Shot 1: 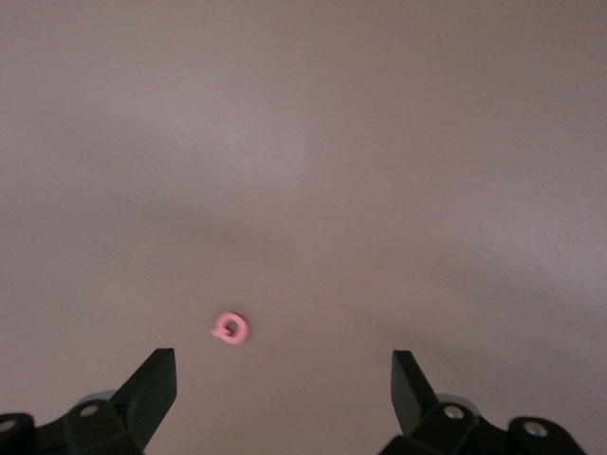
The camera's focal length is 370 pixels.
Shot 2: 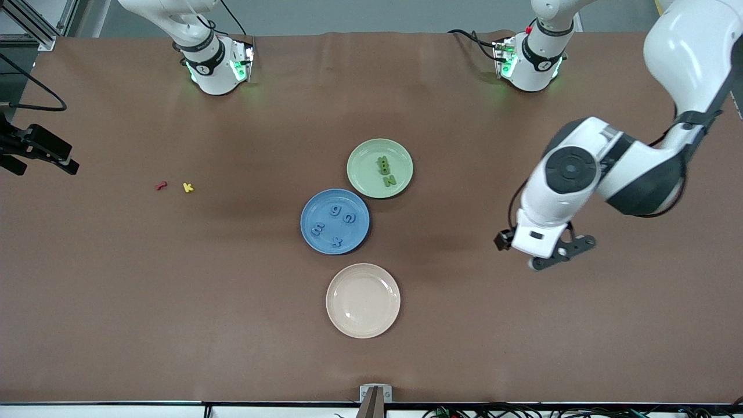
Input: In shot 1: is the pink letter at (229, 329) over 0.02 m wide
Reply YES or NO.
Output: YES
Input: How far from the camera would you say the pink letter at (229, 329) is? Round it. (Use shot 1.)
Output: 0.40 m
